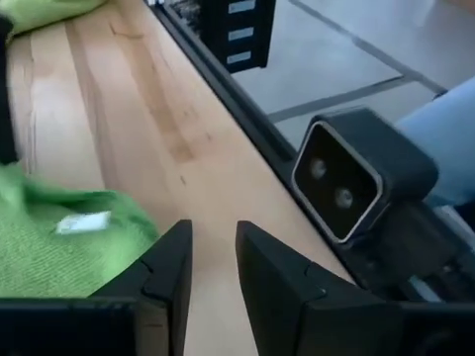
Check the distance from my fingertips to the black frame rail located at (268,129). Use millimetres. 127 mm
